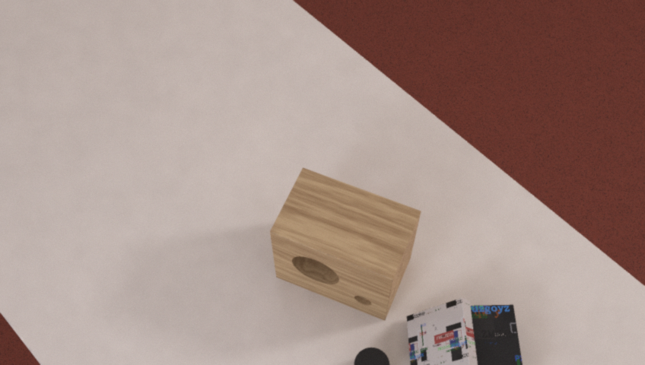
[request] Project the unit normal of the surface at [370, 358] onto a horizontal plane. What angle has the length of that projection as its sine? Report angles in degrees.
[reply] 0
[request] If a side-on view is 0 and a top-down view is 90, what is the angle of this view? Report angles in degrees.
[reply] 60
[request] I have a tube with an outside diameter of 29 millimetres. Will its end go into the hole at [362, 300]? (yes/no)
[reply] No.
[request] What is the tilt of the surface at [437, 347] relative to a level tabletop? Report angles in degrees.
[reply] 44
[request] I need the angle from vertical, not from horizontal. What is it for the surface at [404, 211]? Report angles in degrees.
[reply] 90
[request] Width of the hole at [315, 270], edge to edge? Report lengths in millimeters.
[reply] 53
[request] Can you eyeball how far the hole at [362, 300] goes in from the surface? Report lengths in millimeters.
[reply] 6
